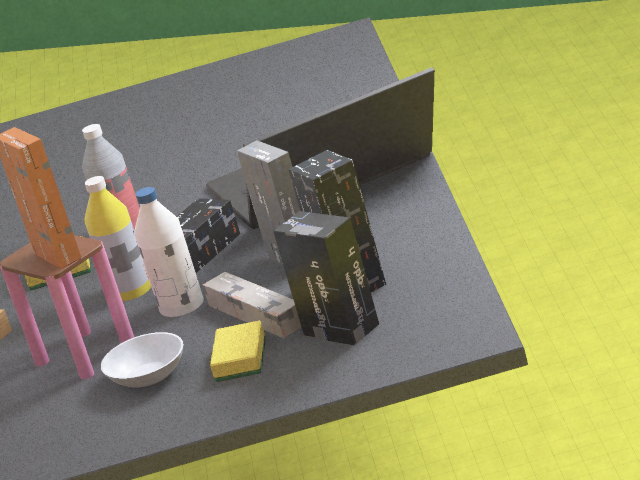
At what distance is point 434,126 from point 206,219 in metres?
2.264

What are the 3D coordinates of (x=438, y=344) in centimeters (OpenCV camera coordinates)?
(16.3, 14.4, 285.3)

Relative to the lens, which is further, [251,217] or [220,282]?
[251,217]

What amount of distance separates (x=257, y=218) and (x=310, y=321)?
299 millimetres

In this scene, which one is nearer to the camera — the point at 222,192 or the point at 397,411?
the point at 222,192

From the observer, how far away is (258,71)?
3.966 m

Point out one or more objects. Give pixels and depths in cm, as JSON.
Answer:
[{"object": "laptop", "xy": [354, 133], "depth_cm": 327.4}]

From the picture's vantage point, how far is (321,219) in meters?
2.889

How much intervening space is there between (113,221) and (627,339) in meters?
1.453

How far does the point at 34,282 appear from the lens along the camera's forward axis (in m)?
3.338

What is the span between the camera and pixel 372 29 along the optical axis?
401.2 centimetres

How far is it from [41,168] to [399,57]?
3.143 meters

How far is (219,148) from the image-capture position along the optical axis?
12.055ft

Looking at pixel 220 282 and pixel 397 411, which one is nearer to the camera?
pixel 220 282

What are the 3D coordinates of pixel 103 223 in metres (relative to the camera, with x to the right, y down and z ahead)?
(-0.331, -0.025, 3.164)

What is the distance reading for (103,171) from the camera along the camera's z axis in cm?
335.7

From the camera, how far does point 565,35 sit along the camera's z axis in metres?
5.789

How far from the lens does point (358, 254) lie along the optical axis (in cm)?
289.5
